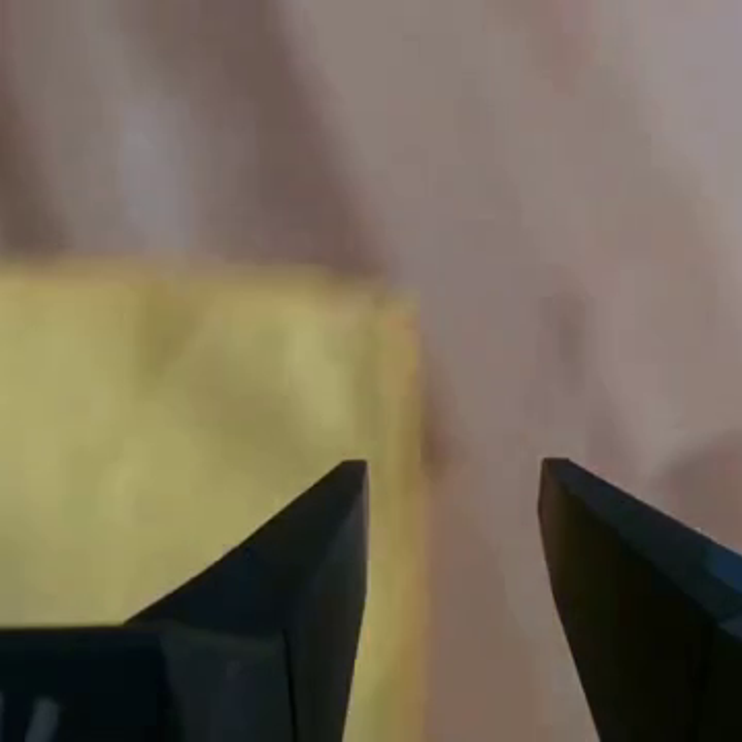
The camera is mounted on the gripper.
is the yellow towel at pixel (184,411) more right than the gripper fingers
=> No.
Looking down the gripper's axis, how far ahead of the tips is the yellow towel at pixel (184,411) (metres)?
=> Approximately 0.037m.
